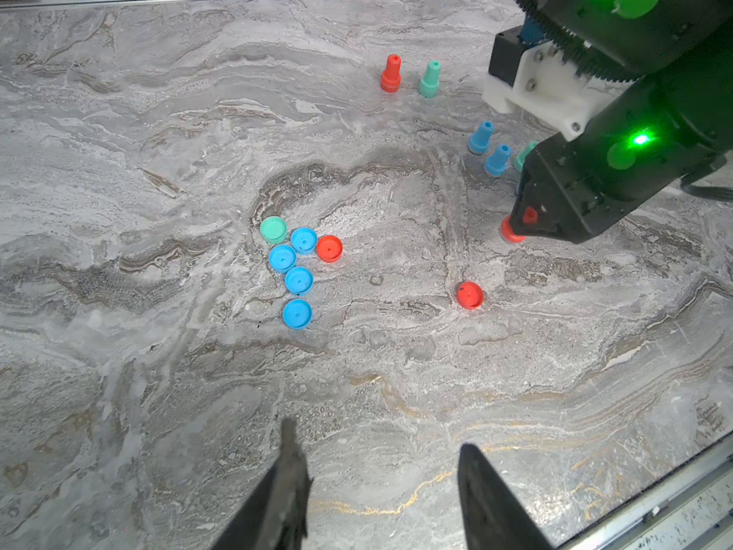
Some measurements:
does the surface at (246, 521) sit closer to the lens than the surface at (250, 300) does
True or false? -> true
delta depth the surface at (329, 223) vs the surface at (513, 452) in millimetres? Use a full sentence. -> The additional distance from the camera to the surface at (329, 223), beyond the surface at (513, 452), is 72 millimetres.
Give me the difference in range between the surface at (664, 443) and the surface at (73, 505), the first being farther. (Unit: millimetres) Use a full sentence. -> Measured from the camera, the surface at (664, 443) sits behind the surface at (73, 505) by 57 millimetres.
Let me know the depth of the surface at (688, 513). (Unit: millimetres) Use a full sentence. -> The z-distance from the camera to the surface at (688, 513) is 286 millimetres.
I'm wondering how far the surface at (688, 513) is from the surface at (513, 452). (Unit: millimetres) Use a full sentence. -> From the surface at (513, 452) to the surface at (688, 513) it is 158 millimetres.
